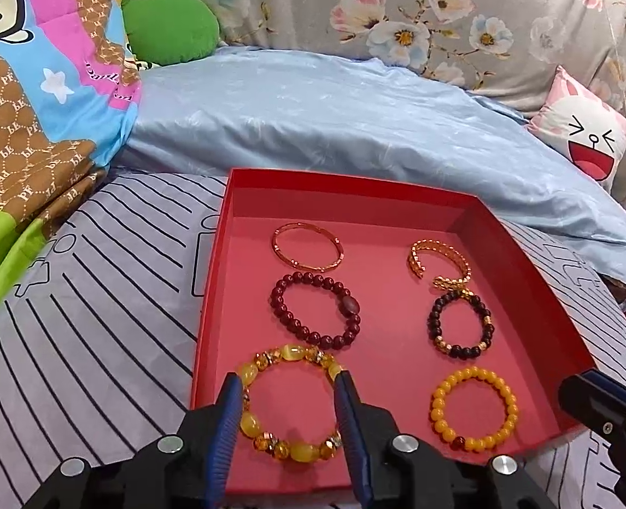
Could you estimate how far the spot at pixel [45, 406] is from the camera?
13 centimeters

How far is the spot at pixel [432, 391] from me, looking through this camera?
19 centimeters

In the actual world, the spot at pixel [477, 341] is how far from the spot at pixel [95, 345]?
26 centimeters

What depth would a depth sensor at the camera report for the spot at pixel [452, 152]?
46 centimeters

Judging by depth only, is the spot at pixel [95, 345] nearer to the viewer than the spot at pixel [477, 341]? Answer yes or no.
yes

